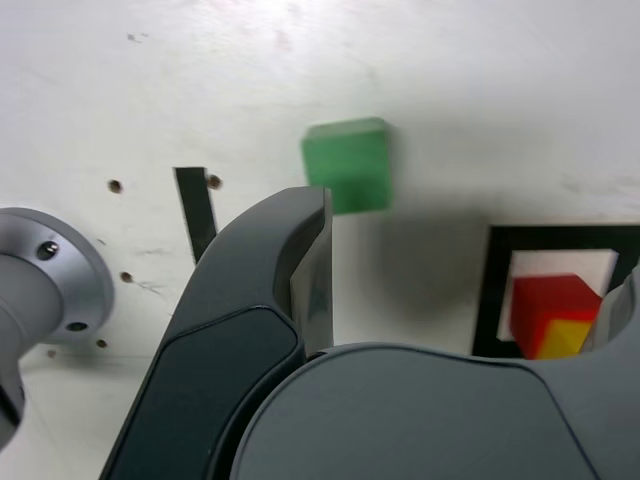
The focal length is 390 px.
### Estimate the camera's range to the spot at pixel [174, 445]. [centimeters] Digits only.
5.7

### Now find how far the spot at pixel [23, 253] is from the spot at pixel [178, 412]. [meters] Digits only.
0.249

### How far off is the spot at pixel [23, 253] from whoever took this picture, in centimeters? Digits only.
24.6

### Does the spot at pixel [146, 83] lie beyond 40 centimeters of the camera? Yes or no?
no

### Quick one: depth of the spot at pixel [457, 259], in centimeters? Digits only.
25.0

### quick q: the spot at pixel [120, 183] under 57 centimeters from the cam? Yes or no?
yes

